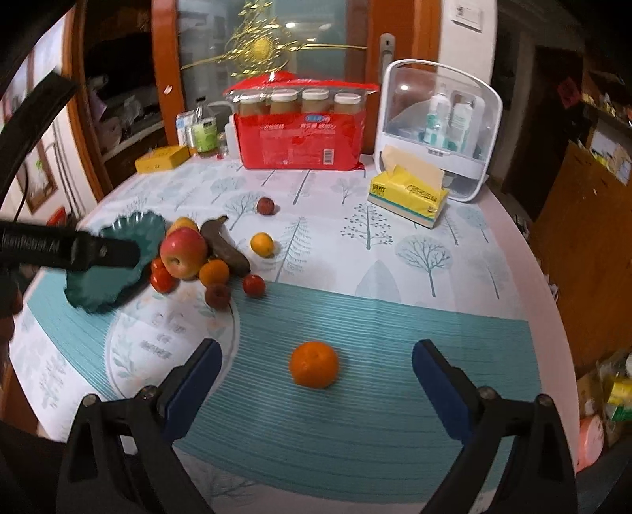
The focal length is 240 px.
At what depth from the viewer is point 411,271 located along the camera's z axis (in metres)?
0.323

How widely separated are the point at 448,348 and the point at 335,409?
14.7 cm

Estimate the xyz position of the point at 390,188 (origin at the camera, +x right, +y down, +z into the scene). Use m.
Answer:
(0.131, -0.148, 0.396)

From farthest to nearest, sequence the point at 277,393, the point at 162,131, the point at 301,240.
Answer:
the point at 162,131
the point at 301,240
the point at 277,393

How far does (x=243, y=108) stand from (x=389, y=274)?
0.446 m

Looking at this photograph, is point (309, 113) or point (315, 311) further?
point (309, 113)

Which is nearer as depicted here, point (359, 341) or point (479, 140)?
point (359, 341)

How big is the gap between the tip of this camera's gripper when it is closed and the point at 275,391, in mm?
124

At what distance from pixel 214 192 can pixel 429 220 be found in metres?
0.436

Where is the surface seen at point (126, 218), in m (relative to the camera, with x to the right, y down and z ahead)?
(-0.396, -0.113, 0.379)

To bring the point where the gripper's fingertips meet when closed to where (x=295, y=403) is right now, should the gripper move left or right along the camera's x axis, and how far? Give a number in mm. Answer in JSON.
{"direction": "left", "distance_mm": 22}

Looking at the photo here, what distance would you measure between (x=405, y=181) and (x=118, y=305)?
513 millimetres

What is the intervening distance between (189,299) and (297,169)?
39.8cm

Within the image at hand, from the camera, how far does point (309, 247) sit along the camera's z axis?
0.352 metres

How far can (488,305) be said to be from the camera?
0.923ft

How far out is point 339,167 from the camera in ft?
1.740

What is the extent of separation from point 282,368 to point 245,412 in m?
0.060

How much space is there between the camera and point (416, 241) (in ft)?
1.211

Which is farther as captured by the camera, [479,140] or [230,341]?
[479,140]

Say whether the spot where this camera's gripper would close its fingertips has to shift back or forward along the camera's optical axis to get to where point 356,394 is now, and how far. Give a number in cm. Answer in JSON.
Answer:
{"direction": "forward", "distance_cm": 8.4}

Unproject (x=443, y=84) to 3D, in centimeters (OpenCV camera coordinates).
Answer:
(29.0, -43.1, 36.9)

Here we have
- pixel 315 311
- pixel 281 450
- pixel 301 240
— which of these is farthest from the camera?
pixel 301 240

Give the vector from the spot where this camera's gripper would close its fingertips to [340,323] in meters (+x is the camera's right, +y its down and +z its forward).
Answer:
(0.026, 0.021, 0.140)

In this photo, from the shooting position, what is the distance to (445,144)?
0.397 metres

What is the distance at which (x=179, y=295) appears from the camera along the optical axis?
0.288 m

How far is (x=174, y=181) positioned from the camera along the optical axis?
0.527 meters

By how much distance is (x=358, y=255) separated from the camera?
344 mm
